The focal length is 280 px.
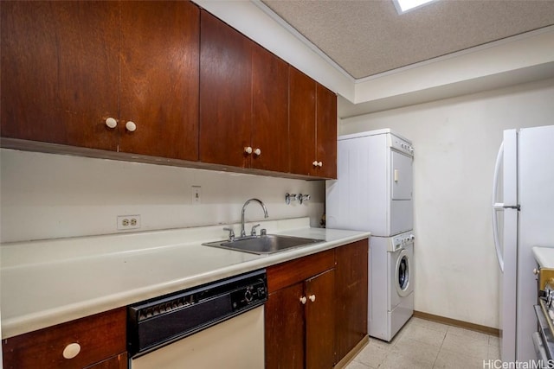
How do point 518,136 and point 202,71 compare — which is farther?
point 518,136

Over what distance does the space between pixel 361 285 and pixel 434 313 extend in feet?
3.79

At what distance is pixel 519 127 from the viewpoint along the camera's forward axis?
243 cm

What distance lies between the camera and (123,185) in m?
1.47

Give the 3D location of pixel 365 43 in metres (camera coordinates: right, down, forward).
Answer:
(0.73, -1.16, 2.27)

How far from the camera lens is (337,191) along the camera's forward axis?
8.70 feet

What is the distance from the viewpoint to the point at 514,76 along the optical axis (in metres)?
2.28

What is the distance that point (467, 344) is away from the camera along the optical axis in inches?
92.7

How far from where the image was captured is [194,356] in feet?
3.39

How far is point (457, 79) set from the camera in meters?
2.41

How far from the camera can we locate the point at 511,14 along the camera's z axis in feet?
6.21

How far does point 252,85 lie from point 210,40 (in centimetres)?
34

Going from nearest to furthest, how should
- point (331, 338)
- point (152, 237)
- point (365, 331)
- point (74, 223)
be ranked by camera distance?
point (74, 223)
point (152, 237)
point (331, 338)
point (365, 331)

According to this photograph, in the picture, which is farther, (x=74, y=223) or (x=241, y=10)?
(x=241, y=10)

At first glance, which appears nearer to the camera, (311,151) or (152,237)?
(152,237)

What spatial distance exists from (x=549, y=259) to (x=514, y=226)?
0.40 meters

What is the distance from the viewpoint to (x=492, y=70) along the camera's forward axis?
2258 mm

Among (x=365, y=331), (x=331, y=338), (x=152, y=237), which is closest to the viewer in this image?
(x=152, y=237)

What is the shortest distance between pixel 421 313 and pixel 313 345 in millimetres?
1775

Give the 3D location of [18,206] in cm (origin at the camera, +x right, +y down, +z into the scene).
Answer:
(-107, 9, 115)

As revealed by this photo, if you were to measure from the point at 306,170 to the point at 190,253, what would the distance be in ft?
3.57

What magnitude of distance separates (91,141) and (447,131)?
299cm

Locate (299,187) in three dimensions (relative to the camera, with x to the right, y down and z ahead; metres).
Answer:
(0.23, 0.03, 2.79)
